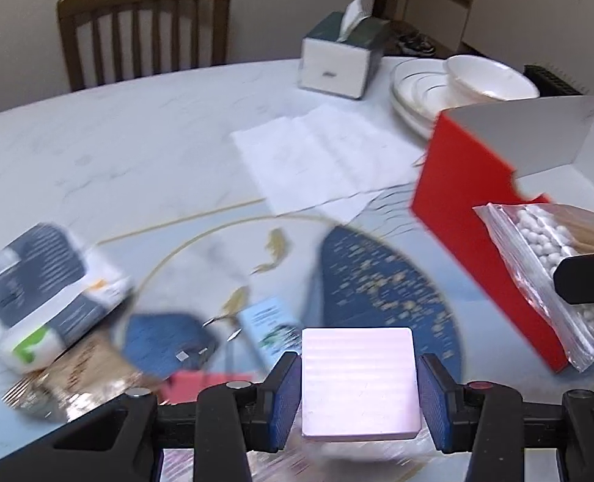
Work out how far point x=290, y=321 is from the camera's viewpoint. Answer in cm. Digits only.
29
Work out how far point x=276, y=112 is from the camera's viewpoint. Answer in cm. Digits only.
54
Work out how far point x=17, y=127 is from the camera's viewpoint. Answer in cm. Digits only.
49
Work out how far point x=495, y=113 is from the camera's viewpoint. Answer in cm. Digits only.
38
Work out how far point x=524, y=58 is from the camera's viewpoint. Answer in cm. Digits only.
209
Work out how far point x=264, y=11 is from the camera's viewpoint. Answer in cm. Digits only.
121
